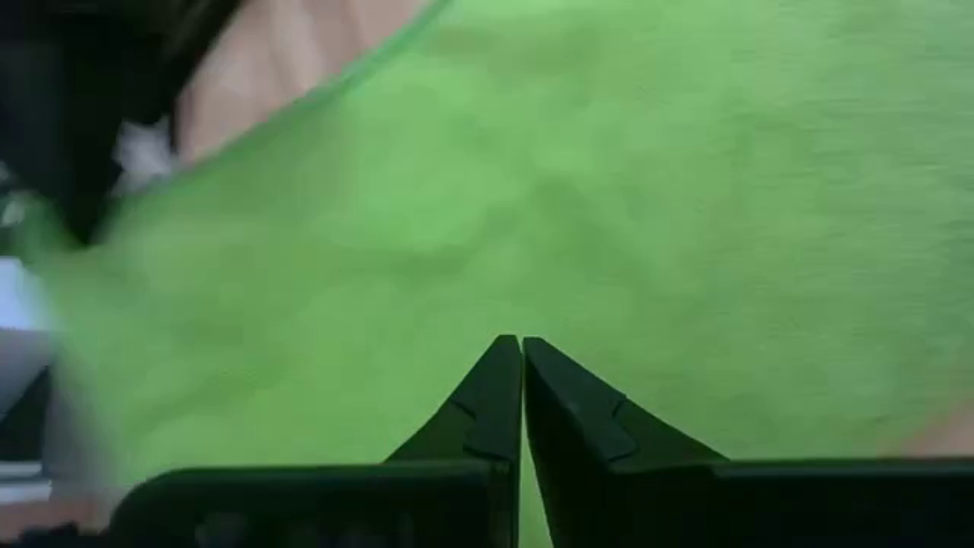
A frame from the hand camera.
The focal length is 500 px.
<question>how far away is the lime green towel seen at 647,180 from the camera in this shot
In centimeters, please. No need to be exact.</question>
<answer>Approximately 14 centimeters.</answer>
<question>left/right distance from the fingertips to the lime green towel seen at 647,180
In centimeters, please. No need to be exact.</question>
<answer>3 centimeters to the right or so.</answer>
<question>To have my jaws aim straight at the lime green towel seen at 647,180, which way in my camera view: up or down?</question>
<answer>Up, toward the lime green towel seen at 647,180.</answer>
